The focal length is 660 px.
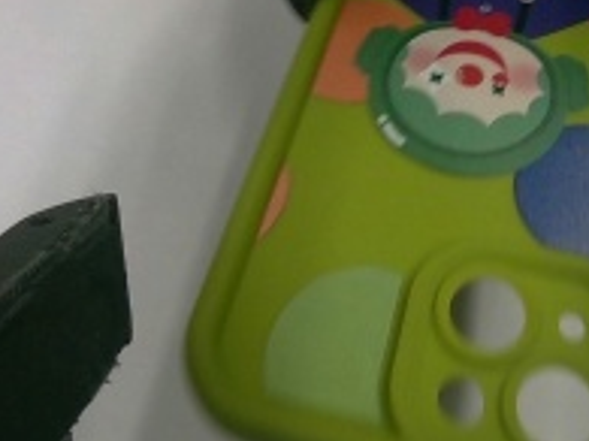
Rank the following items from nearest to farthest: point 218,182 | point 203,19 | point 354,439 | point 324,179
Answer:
point 354,439
point 324,179
point 218,182
point 203,19

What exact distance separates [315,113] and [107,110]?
11.9 centimetres

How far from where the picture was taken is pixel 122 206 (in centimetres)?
21.2

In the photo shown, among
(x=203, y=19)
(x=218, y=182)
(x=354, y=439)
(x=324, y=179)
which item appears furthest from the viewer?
(x=203, y=19)

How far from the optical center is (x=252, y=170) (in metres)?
0.126

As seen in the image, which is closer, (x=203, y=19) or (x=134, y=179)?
(x=134, y=179)

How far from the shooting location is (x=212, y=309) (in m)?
0.113

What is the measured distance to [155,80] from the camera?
0.761 feet

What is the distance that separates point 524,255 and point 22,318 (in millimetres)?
77

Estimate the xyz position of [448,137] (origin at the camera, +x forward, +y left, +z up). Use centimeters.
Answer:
(12.4, -3.0, 1.6)

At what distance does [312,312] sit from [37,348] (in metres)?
0.048

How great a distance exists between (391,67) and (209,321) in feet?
0.208

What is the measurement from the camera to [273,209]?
4.81 inches

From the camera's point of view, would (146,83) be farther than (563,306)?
Yes

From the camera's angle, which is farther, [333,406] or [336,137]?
[336,137]

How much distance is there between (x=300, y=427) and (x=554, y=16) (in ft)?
0.328

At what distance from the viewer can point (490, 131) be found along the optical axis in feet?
0.406

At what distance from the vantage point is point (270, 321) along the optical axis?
0.112m

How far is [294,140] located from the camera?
12.9 cm

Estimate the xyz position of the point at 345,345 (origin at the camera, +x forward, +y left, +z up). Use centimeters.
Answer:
(10.8, -0.9, -2.0)

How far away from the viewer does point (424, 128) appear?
0.126 m

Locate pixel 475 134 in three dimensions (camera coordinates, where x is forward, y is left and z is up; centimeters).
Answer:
(12.4, -3.5, 1.7)

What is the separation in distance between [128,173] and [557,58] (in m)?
0.139
